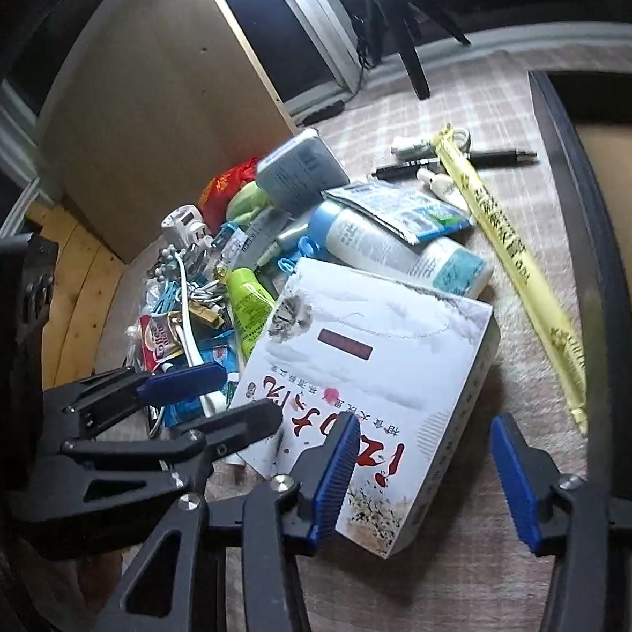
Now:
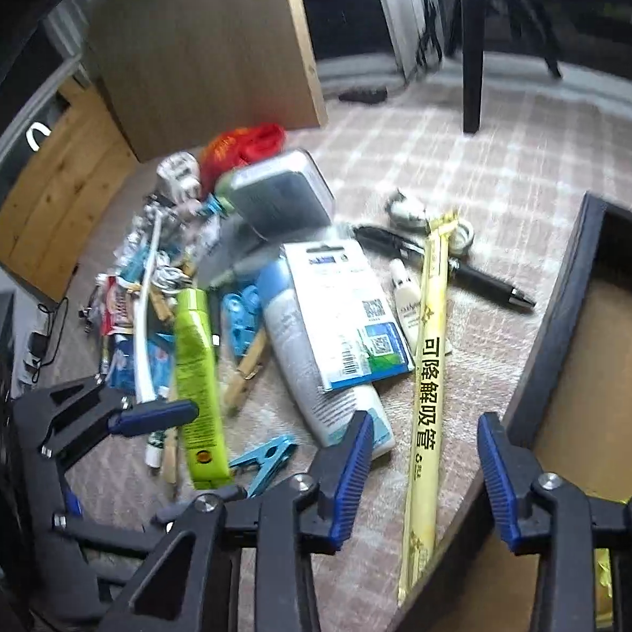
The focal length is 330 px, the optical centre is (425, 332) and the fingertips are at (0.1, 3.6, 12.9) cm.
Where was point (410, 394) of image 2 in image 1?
[482, 239]
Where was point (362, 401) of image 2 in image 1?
[448, 247]
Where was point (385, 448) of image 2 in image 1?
[485, 279]
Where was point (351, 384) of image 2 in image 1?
[433, 236]
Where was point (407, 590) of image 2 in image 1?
[582, 404]
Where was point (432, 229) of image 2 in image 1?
[436, 144]
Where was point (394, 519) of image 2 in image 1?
[527, 340]
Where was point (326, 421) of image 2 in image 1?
[425, 271]
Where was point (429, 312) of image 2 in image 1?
[466, 178]
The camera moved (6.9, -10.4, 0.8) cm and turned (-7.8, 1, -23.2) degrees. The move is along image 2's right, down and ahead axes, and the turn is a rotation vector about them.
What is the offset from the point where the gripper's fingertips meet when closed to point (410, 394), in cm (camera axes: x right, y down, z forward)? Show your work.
Match in image 1: (482, 239)
Lens distortion: small
With the camera's turn undone = (482, 239) rotated by (7.8, -1, 23.2) degrees = (521, 221)
Shift in y = 221 - 394 = -173 px
Pixels from centre = 221 - 332 = -111 px
Depth = (focal length * move down - pixels from centre * move ahead) / shift = (330 * (-10.4) - (-111) * 0.8) / (-173) = (-3432 - (-88.8)) / (-173) = -3343.2 / (-173) = 19.3 cm
Right of the camera = (x - centre x) * depth / focal length = (410 - 425) * 19.3 / 330 = -0.9 cm
Down from the camera = (y - centre y) * depth / focal length = (394 - 332) * 19.3 / 330 = 3.6 cm
Offset = (right, down, depth) - fingertips = (-0.9, 3.6, 19.3) - (0.1, 3.6, 12.9) = (-1.0, 0.0, 6.4) cm
Between the fingers? no
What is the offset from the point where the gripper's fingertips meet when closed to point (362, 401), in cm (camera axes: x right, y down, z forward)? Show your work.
Match in image 1: (448, 247)
Lens distortion: small
With the camera's turn undone = (448, 247) rotated by (7.8, -1, 23.2) degrees = (485, 214)
Shift in y = 214 - 401 = -187 px
Pixels from centre = 214 - 332 = -118 px
Depth = (focal length * move down - pixels from centre * move ahead) / shift = (330 * (-10.4) - (-118) * 0.8) / (-187) = (-3432 - (-94.4)) / (-187) = -3337.6 / (-187) = 17.8 cm
Right of the camera = (x - centre x) * depth / focal length = (362 - 425) * 17.8 / 330 = -3.4 cm
Down from the camera = (y - centre y) * depth / focal length = (401 - 332) * 17.8 / 330 = 3.7 cm
Offset = (right, down, depth) - fingertips = (-3.4, 3.7, 17.8) - (0.1, 3.6, 12.9) = (-3.5, 0.1, 4.9) cm
Between the fingers? no
